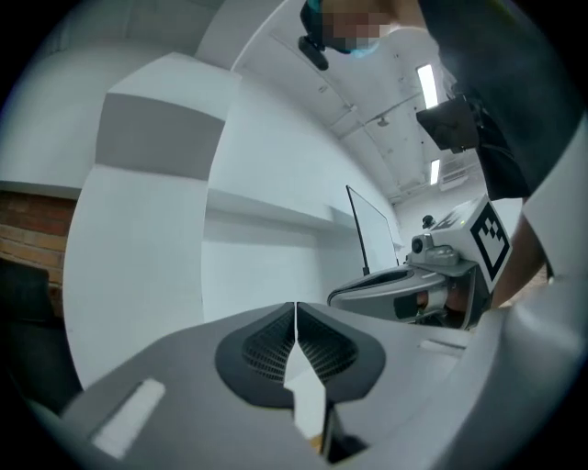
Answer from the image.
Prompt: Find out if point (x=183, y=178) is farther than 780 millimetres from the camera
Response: No

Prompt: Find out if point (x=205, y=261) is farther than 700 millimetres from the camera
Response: No

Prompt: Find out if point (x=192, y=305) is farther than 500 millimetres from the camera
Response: No

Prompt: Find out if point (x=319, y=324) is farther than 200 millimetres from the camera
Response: No

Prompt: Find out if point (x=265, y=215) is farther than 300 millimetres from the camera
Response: Yes

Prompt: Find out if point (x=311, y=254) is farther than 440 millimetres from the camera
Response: Yes

